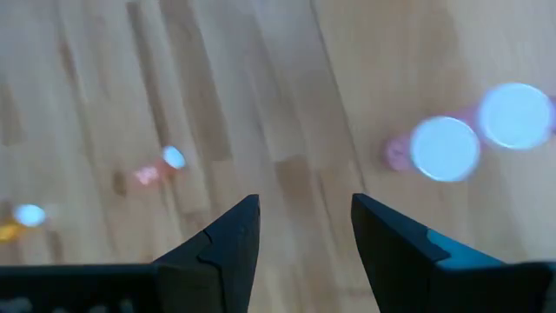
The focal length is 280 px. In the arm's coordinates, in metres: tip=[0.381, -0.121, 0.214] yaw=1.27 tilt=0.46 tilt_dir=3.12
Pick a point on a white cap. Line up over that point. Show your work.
White cap: pixel (445, 149)
Where the gripper would land: (318, 187)
Offset right in the picture ≈ 0.080 m
Offset up in the picture ≈ 0.029 m
Picture right, in the arm's axes = (cos(yaw), sin(yaw)) = (cos(1.27), sin(1.27)) = (0.296, 0.955)
Picture up, in the arm's axes = (-sin(yaw), cos(yaw)) = (-0.955, 0.296)
Move = offset right · picture right + offset up · picture up = 0.080 · (0.296, 0.955) + 0.029 · (-0.955, 0.296) = (-0.004, 0.085) m
Target = tip + move = (0.381, -0.121) + (-0.004, 0.085) = (0.377, -0.036) m
Length of the move = √((-0.004)² + 0.085²) = 0.085 m
Lined up before the move (within 0.02 m)? 0.085 ≥ 0.02, so no
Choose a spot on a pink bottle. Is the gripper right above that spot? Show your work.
Pink bottle: pixel (510, 122)
Where the gripper would land: (318, 187)
Offset right in the picture ≈ 0.118 m
Offset up in the picture ≈ 0.045 m
Picture right, in the arm's axes = (cos(yaw), sin(yaw)) = (cos(1.27), sin(1.27)) = (0.296, 0.955)
Picture up, in the arm's axes = (-sin(yaw), cos(yaw)) = (-0.955, 0.296)
Move = offset right · picture right + offset up · picture up = 0.118 · (0.296, 0.955) + 0.045 · (-0.955, 0.296) = (-0.008, 0.126) m
Target = tip + move = (0.381, -0.121) + (-0.008, 0.126) = (0.373, 0.005) m
Length of the move = √((-0.008)² + 0.126²) = 0.126 m
Lined up (within 0.02 m)? 0.126 ≥ 0.02, so no
